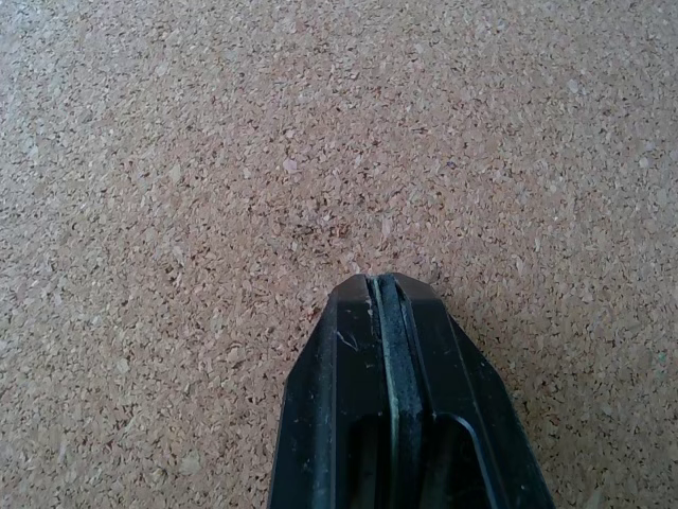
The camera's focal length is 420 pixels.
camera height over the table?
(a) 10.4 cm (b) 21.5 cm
a

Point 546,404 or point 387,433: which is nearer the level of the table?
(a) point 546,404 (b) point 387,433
a

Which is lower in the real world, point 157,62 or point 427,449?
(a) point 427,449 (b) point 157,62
b

